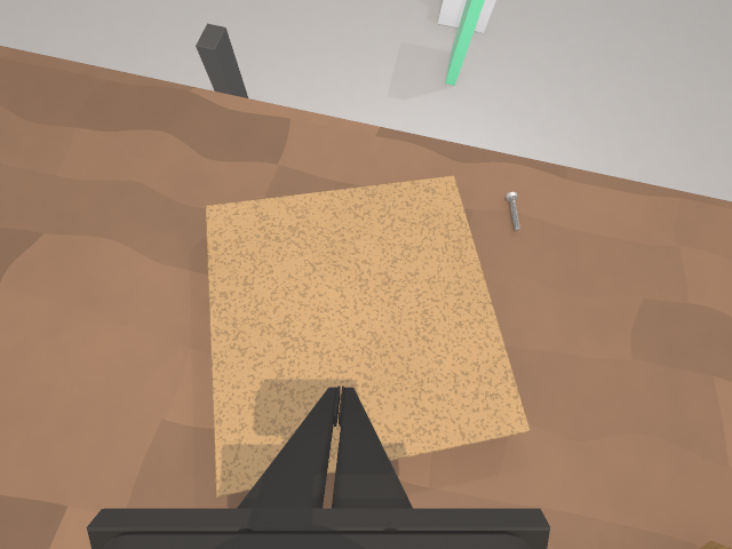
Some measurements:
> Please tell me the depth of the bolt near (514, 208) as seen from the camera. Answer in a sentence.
The estimated depth of the bolt near (514, 208) from the camera is 326 mm.
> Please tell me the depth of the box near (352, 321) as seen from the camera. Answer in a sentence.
The estimated depth of the box near (352, 321) from the camera is 260 mm.
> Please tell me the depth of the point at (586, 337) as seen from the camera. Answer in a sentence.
The estimated depth of the point at (586, 337) from the camera is 296 mm.
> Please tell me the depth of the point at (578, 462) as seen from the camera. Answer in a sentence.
The estimated depth of the point at (578, 462) from the camera is 265 mm.
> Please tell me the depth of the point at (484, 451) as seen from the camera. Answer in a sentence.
The estimated depth of the point at (484, 451) from the camera is 264 mm.
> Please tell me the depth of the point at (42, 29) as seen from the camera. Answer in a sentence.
The estimated depth of the point at (42, 29) from the camera is 1580 mm.
